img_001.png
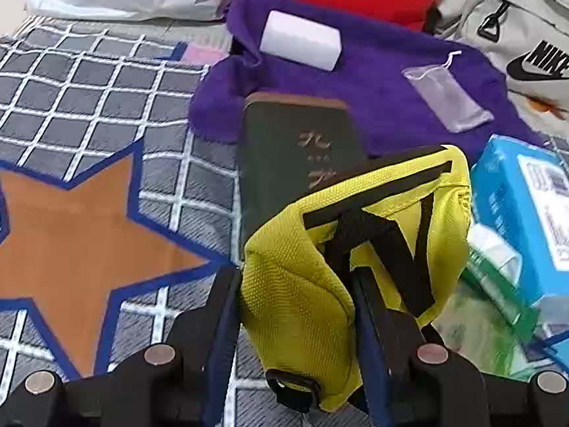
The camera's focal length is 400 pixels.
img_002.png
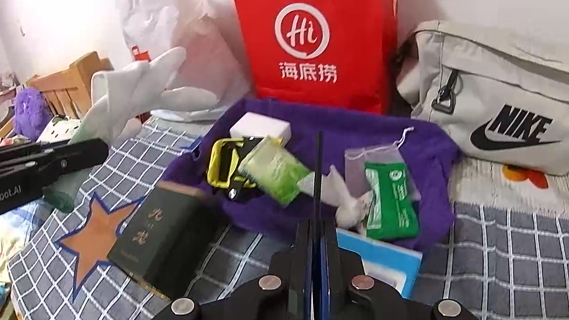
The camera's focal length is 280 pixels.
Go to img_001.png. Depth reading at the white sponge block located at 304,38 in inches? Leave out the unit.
15.6
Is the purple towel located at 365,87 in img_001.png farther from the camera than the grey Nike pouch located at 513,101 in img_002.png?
Yep
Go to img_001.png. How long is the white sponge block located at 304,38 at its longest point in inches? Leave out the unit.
3.3
